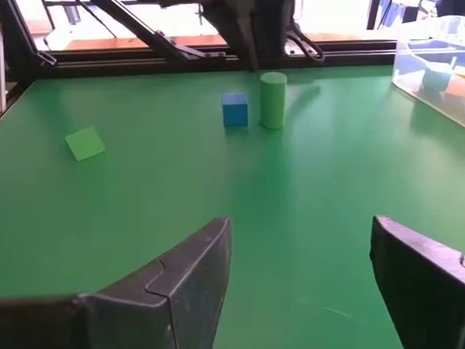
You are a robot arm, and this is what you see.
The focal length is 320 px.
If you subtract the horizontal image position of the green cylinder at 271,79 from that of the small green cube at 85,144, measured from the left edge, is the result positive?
no
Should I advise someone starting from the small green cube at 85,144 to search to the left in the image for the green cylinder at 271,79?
no
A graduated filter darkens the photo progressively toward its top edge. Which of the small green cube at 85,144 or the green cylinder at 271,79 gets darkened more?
the green cylinder
